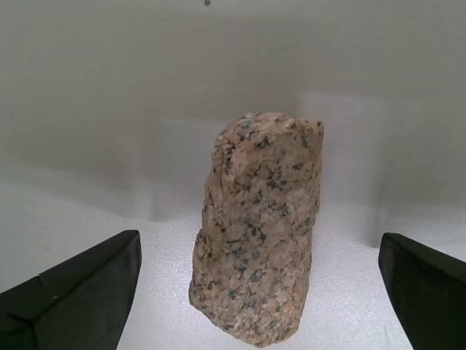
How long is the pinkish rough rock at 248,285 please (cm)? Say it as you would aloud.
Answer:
six centimetres
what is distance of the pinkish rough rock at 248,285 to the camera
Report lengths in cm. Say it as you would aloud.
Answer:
nine centimetres
